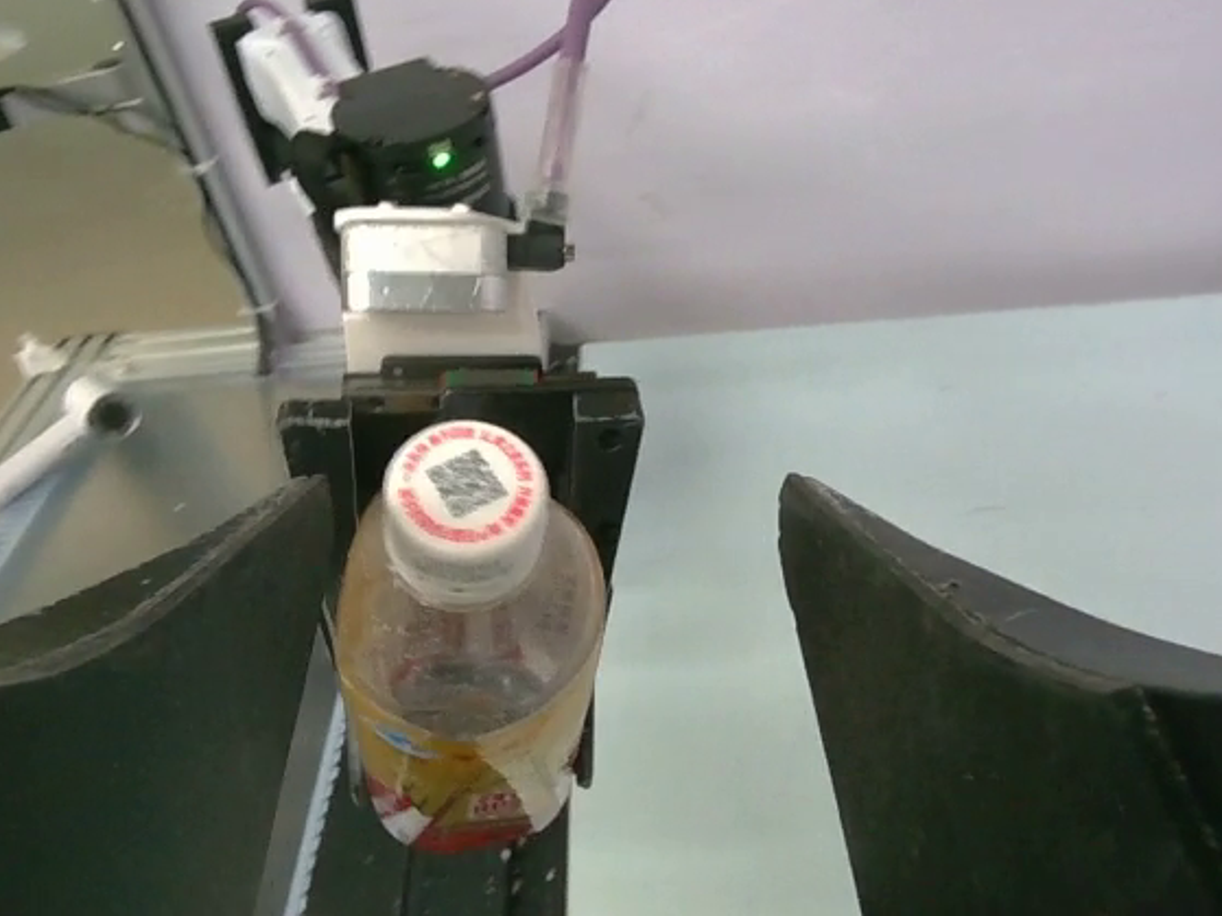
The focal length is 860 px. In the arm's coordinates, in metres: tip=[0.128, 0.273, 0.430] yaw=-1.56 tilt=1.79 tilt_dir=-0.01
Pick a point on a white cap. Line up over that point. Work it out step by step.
White cap: pixel (466, 490)
Going straight down, the gripper lands at: (557, 520)
Error right in the picture ≈ -0.016 m
Error up in the picture ≈ 0.004 m
Picture right, in the arm's axes = (cos(yaw), sin(yaw)) = (cos(-1.56), sin(-1.56)) = (0.011, -1.000)
Picture up, in the arm's axes = (-sin(yaw), cos(yaw)) = (1.000, 0.011)
Move = error right × picture right + error up × picture up = -0.016 × (0.011, -1.000) + 0.004 × (1.000, 0.011) = (0.004, 0.016) m
New position = tip + move = (0.128, 0.273) + (0.004, 0.016) = (0.132, 0.289) m
Length of the move = √(0.004² + 0.016²) = 0.016 m
Lined up to begin with (within 0.02 m)? 0.016 < 0.02, so yes
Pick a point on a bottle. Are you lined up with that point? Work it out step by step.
Bottle: pixel (471, 604)
Going straight down, the gripper lands at: (557, 520)
Error right in the picture ≈ -0.018 m
Error up in the picture ≈ -0.004 m
Picture right, in the arm's axes = (cos(yaw), sin(yaw)) = (cos(-1.56), sin(-1.56)) = (0.011, -1.000)
Picture up, in the arm's axes = (-sin(yaw), cos(yaw)) = (1.000, 0.011)
Move = error right × picture right + error up × picture up = -0.018 × (0.011, -1.000) + (-0.004) × (1.000, 0.011) = (-0.004, 0.018) m
New position = tip + move = (0.128, 0.273) + (-0.004, 0.018) = (0.124, 0.291) m
Length of the move = √((-0.004)² + 0.018²) = 0.018 m
Lined up (within 0.02 m)? 0.018 < 0.02, so yes
